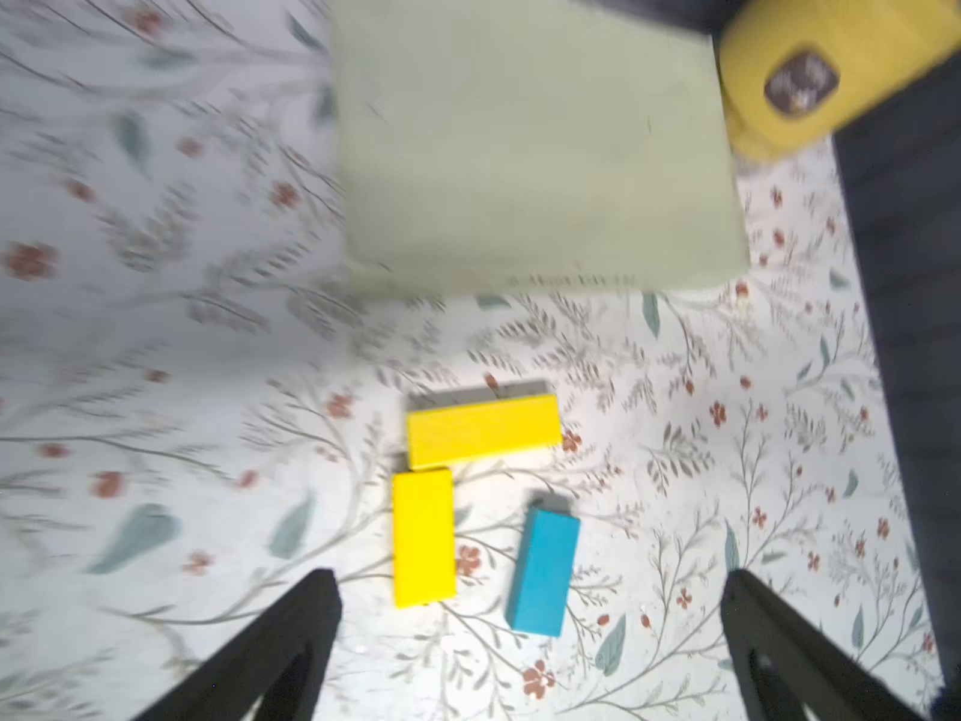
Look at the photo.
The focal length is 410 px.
Alignment to the blue block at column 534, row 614, two components please: lateral and vertical.
A) right by 0 centimetres / down by 13 centimetres
B) right by 0 centimetres / up by 13 centimetres
A
how far till the fingertips are even with the blue block
A) 14 centimetres
B) 8 centimetres
C) 24 centimetres
B
